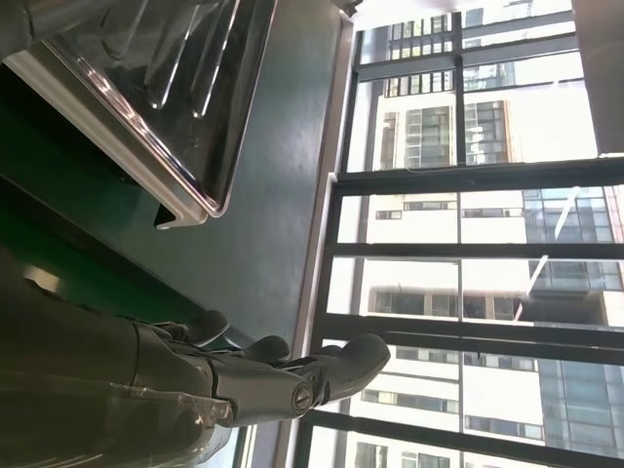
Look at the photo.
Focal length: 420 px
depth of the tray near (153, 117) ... 16.3 centimetres
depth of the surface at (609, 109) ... 197.2 centimetres
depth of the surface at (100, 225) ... 19.6 centimetres
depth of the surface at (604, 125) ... 195.4 centimetres
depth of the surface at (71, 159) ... 17.9 centimetres
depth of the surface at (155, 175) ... 17.4 centimetres
